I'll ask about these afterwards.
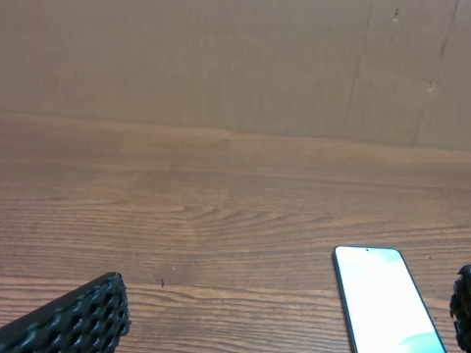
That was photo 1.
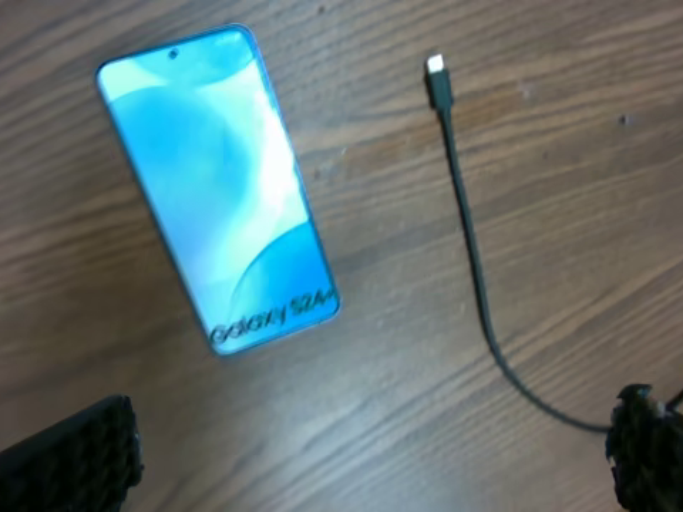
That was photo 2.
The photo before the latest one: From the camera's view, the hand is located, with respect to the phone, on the left.
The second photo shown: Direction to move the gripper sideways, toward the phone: left.
